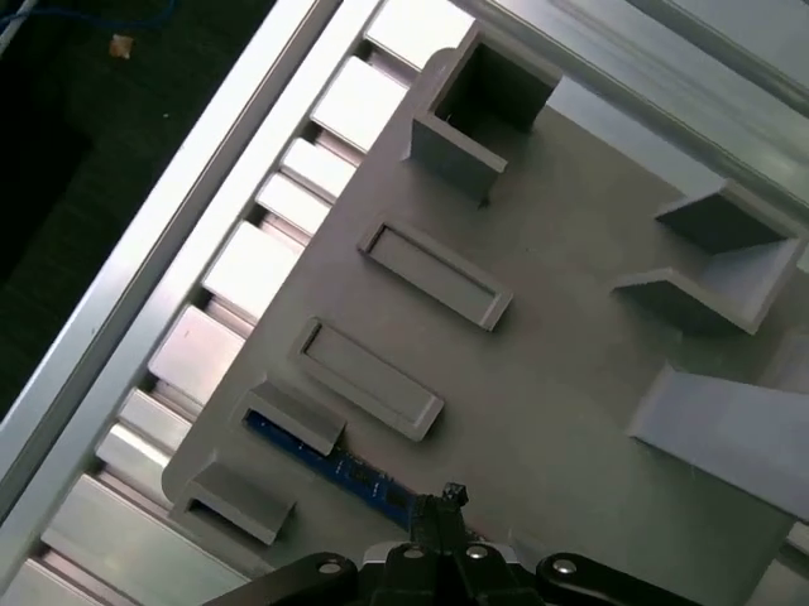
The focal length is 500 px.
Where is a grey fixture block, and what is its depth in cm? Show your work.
Pixel: (402, 249)
Edge pixels: (370, 229), (502, 311)
Size in the image = √((502 - 370)² + (311 - 229)²) = 155 px
True size ≈ 5.6 cm
Depth = focal length · true size / size in the image = 500 · 5.6 / 155 = 18.1 cm
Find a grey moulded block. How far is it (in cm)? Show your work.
Pixel: (498, 87)
Edge pixels: (439, 176), (518, 46)
Size in the image = √((518 - 439)² + (176 - 46)²) = 152 px
True size ≈ 4.9 cm
Depth = focal length · true size / size in the image = 500 · 4.9 / 152 = 16.1 cm
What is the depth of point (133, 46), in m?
1.028
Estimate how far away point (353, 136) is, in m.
0.198
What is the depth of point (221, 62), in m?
1.028
